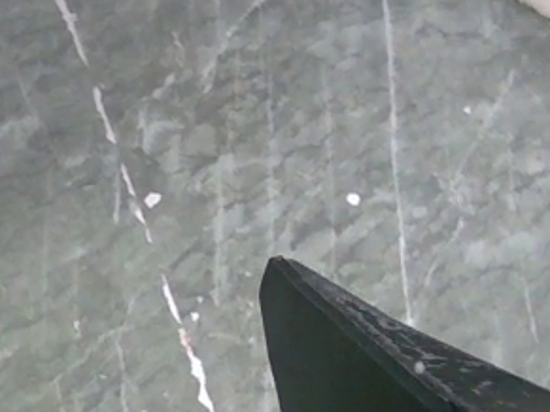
1. Find the distance between pixel 256,212 and the camera. (in meters) Round it.
About 0.43 m
2. I want to know how far pixel 420,361 is from the camera. (in meters) Round it.
About 0.10 m
3. How far back from the lens is pixel 106,112, in meters? Round it.
About 0.40 m
4. Depth estimate for pixel 341,4, please. (in meters) Round it.
About 0.48 m
5. i need the depth for pixel 369,84
(in meters) Round it.
About 0.48 m
